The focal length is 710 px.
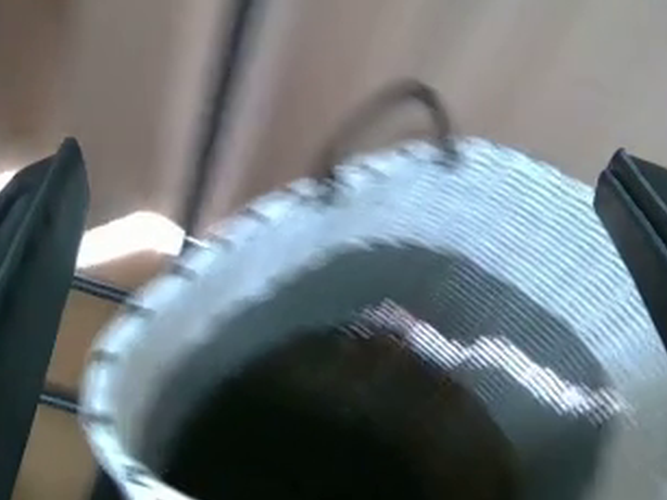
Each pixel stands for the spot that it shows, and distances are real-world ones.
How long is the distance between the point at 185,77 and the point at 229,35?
0.293 ft

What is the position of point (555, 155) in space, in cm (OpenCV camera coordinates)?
(26.1, -11.2, 83.6)

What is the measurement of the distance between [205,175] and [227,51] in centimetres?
20.7

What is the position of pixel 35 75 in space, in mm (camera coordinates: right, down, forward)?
(-354, -208, 803)

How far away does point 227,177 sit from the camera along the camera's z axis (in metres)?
0.910

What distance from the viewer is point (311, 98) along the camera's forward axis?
0.797 m

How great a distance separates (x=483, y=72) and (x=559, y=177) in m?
0.183

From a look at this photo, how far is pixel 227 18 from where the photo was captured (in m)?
0.722

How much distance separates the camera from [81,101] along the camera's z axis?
2.746ft

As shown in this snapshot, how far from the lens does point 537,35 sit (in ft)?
2.377

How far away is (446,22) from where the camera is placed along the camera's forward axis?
711mm

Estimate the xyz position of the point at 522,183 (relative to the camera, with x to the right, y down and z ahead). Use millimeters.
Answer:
(171, -61, 644)

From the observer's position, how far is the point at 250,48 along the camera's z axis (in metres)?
0.748

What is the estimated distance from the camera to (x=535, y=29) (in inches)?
28.31

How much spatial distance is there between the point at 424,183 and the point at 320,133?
23.5 cm

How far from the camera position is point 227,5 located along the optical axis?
2.329 feet

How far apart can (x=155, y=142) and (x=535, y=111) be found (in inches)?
18.38

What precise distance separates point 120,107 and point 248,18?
0.764 ft
